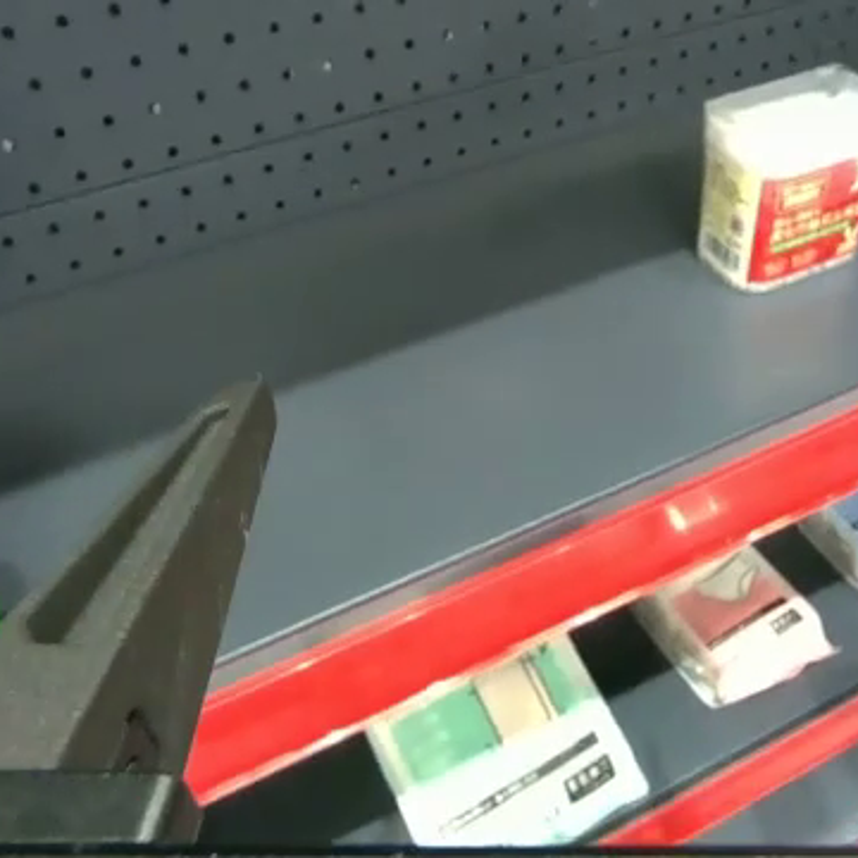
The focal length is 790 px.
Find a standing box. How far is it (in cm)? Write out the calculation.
Pixel: (799, 177)
Endpoints: (797, 279), (807, 72)
Span in pixels = sqrt((807 - 797)^2 + (279 - 72)^2) = 207 px
Physical span: about 9.4 cm
Depth = focal length * physical span / span in pixels = 790 * 9.4 / 207 = 35.9 cm
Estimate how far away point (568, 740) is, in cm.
61.7
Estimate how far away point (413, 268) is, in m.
0.444
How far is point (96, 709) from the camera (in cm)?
7.3
